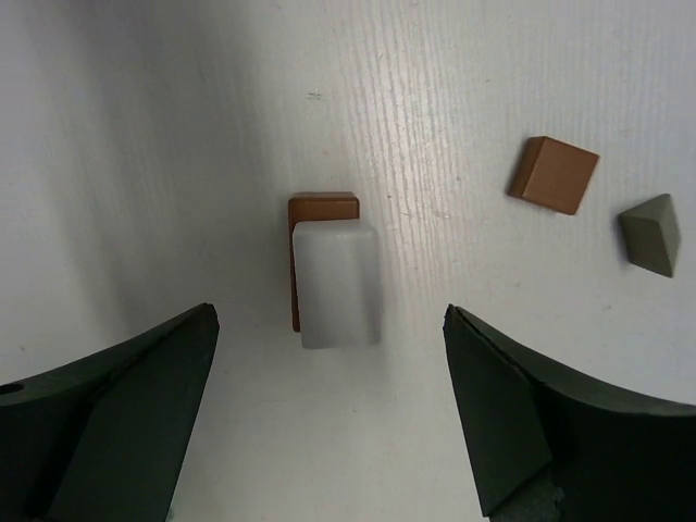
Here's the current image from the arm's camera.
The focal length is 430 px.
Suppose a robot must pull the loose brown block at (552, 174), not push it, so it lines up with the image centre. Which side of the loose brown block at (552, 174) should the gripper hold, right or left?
left
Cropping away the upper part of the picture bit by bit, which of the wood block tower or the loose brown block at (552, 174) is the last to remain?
the wood block tower
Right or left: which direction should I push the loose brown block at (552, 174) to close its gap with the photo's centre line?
left
